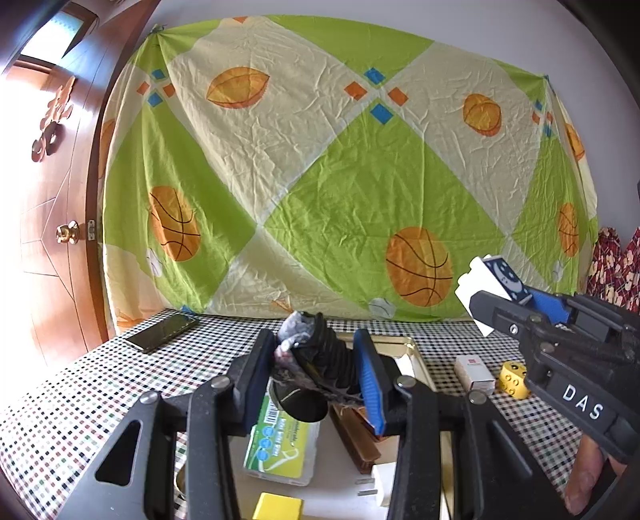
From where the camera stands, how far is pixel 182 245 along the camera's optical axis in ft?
1.491

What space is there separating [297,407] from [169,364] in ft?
0.945

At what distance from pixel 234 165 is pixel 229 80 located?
0.701 ft

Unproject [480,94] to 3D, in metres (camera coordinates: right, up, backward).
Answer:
(0.406, 0.434, -0.365)

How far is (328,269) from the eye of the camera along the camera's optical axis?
1.537 ft

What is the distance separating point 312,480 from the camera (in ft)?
0.485

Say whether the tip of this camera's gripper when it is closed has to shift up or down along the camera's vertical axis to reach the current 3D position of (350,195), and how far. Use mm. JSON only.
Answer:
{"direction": "up", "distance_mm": 177}

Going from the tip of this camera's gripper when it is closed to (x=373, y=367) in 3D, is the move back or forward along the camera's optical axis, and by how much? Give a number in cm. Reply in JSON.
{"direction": "back", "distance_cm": 4.5}

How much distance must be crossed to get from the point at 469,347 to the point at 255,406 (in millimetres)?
442

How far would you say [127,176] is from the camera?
42.4cm

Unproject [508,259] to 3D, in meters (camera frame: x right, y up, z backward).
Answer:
(0.453, 0.033, -0.434)

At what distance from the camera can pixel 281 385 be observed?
0.369 feet

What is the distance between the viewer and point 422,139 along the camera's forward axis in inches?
15.71

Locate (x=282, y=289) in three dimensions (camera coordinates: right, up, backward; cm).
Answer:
(-6.1, -3.3, -49.0)

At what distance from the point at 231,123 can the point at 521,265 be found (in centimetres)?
72.6

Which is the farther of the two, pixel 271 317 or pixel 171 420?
pixel 271 317

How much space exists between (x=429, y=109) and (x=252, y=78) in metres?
0.378

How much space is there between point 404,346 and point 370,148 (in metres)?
0.351

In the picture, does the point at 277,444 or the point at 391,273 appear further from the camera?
the point at 391,273

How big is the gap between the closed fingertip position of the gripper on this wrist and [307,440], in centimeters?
9.6

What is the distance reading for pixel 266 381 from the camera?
9.2 cm

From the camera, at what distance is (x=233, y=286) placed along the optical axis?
0.482 meters

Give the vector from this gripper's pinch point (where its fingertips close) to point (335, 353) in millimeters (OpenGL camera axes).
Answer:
(10, -1, 27)

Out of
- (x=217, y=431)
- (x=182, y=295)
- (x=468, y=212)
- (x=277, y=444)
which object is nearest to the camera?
(x=217, y=431)

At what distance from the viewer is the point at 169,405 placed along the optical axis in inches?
2.58

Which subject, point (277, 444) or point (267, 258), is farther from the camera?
point (267, 258)

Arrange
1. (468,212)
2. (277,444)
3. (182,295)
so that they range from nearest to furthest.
(277,444) < (468,212) < (182,295)
